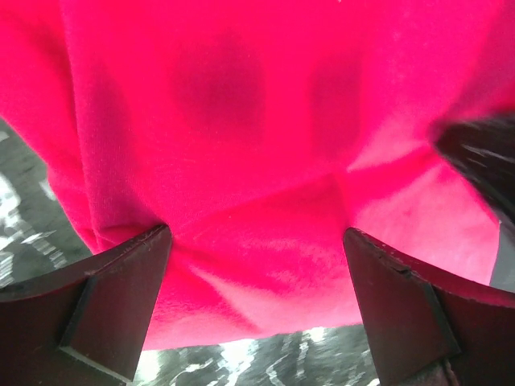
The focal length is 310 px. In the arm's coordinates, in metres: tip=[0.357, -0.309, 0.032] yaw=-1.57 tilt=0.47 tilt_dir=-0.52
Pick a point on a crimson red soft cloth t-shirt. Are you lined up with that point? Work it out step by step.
Crimson red soft cloth t-shirt: at (260, 126)
Going straight down, the gripper lands at: (254, 235)
Offset right in the picture ~ 0.003 m
Offset up in the picture ~ 0.051 m
Picture right, in the arm's axes = (cos(yaw), sin(yaw)) = (cos(-1.57), sin(-1.57)) = (0.001, -1.000)
Picture up, in the arm's axes = (-sin(yaw), cos(yaw)) = (1.000, 0.001)
Move = offset right * picture right + offset up * picture up = 0.003 * (0.001, -1.000) + 0.051 * (1.000, 0.001) = (0.051, -0.003) m
New position = tip + move = (0.357, -0.309) + (0.051, -0.003) = (0.408, -0.312) m
Length of the move = sqrt(0.051**2 + (-0.003)**2) = 0.051 m
Lined up (within 0.02 m)? 0.051 >= 0.02, so no
